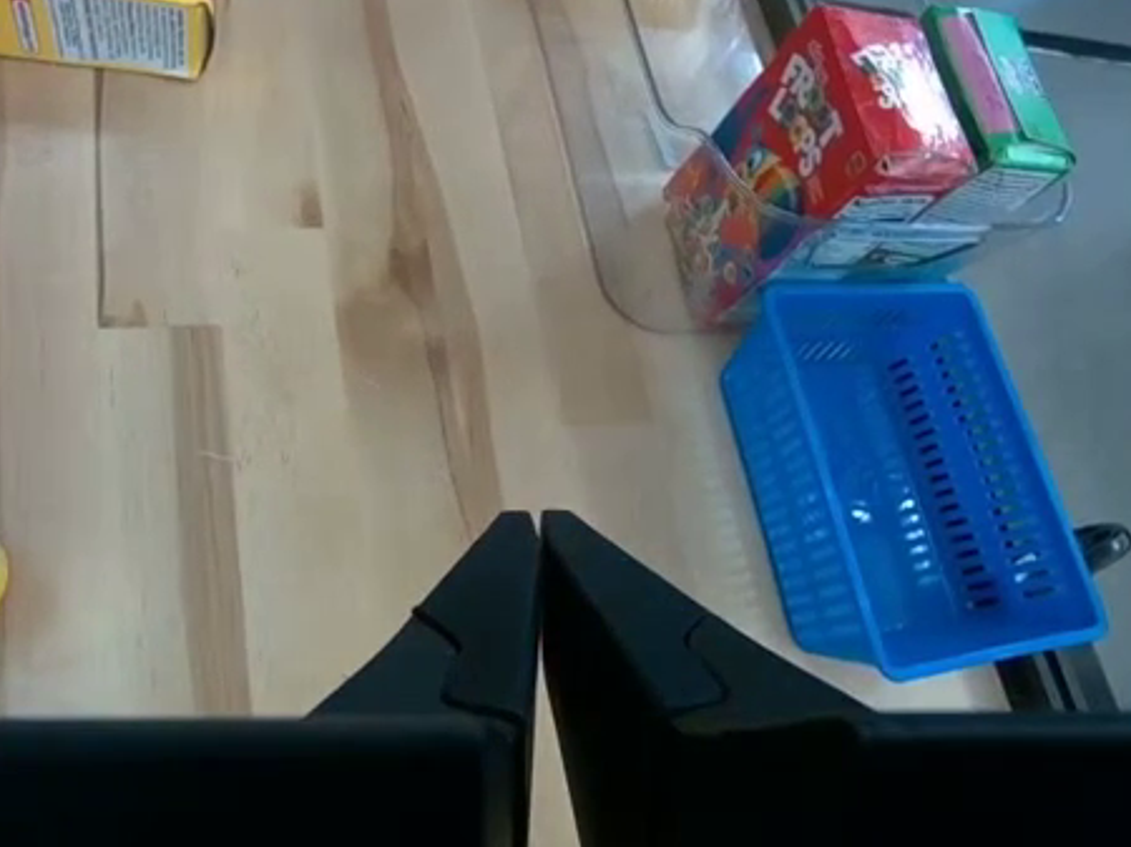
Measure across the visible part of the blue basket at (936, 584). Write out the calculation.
True size ~ 11.5 cm
Edges: (759, 512), (1032, 434)
Apparent size = sqrt((1032 - 759)**2 + (512 - 434)**2) = 284 px
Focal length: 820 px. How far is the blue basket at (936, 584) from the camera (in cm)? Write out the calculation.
Depth = focal length * true size / apparent size = 820 * 11.5 / 284 = 33.2 cm
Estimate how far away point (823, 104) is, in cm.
29.2
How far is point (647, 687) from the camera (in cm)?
6.3
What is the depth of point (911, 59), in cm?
28.7
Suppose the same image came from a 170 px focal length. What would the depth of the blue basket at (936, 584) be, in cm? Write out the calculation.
Depth = focal length * true size / apparent size = 170 * 11.5 / 284 = 6.9 cm
